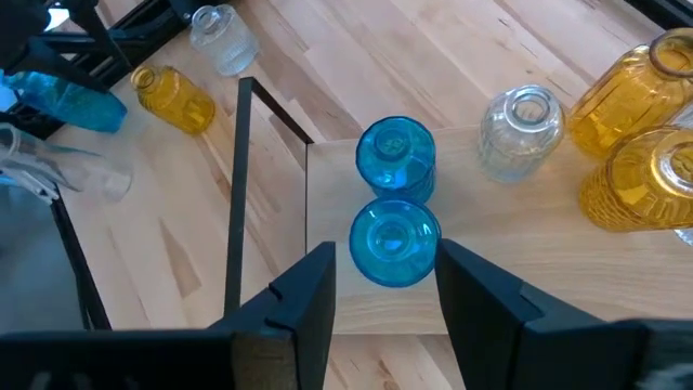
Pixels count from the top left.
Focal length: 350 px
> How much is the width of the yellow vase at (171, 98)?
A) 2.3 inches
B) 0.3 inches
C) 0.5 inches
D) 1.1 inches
A
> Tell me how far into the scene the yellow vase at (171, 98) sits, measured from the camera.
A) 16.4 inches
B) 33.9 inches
A
